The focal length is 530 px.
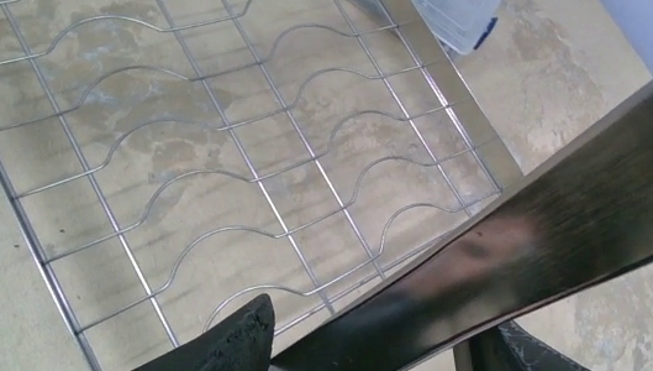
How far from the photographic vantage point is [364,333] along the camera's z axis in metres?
0.12

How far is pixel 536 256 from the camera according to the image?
83 millimetres

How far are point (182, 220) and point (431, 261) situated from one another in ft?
0.92

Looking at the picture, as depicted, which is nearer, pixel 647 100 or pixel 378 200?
pixel 647 100

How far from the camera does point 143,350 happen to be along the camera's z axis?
0.32m

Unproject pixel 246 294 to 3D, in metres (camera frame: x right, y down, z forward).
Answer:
(-0.050, 0.070, 0.346)

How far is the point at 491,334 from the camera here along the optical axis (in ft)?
0.35

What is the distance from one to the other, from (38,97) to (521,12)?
0.45m

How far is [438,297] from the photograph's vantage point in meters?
0.10

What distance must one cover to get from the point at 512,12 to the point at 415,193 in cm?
26.6

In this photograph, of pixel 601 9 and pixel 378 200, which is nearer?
pixel 378 200

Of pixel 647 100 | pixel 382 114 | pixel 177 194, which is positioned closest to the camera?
pixel 647 100

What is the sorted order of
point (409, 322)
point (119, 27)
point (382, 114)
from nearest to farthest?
point (409, 322) → point (119, 27) → point (382, 114)

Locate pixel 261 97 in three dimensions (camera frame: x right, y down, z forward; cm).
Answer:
(-4.7, -6.6, 41.3)

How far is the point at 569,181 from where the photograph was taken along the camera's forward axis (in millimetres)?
75

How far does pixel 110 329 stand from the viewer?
317 mm

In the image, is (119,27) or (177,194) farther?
(119,27)

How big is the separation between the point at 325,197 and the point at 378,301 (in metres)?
0.28

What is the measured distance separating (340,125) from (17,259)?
0.747 feet

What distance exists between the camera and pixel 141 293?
12.96 inches

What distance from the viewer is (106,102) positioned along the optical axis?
1.231ft

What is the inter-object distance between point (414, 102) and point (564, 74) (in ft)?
0.65

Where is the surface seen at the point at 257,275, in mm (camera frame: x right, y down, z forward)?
(-44, 59, 354)
